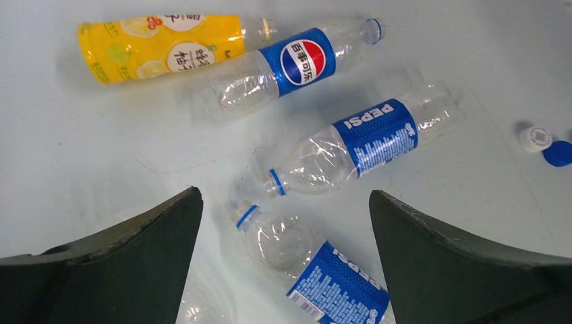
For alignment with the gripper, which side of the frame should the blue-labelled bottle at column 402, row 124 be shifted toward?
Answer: Left.
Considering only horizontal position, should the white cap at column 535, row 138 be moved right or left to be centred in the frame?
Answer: Left.
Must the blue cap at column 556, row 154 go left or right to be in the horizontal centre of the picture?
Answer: Left.
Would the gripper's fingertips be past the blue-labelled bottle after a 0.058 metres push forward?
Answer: No.
